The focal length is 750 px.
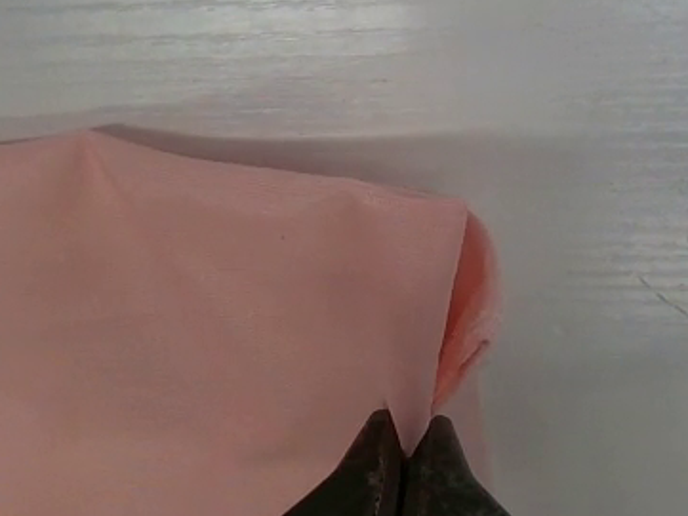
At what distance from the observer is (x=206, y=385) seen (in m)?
0.17

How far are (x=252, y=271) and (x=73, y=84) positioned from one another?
0.05 metres

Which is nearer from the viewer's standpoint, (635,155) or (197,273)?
(635,155)

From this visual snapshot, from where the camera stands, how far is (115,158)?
0.16 metres

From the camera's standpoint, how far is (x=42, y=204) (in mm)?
167

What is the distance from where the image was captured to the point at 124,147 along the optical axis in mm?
161

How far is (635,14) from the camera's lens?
0.14m

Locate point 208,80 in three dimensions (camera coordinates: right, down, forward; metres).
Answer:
(-0.026, -0.034, 0.154)

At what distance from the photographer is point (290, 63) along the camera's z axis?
5.93 inches

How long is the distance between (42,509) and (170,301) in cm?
7.3

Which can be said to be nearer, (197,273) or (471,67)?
(471,67)

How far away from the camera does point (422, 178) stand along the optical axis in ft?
0.50

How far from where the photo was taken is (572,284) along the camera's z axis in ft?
0.51

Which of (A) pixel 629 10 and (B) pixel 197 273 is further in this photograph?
(B) pixel 197 273

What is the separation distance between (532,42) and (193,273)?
8.4 cm

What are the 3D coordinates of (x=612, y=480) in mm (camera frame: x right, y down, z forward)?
(64, 53, 167)

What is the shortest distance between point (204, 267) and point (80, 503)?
77 millimetres

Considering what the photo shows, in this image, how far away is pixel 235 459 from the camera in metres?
0.18

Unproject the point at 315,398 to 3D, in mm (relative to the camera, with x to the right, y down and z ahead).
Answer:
(-6, 32, 170)

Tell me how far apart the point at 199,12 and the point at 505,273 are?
7.8cm

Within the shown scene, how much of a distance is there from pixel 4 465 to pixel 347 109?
0.12 m
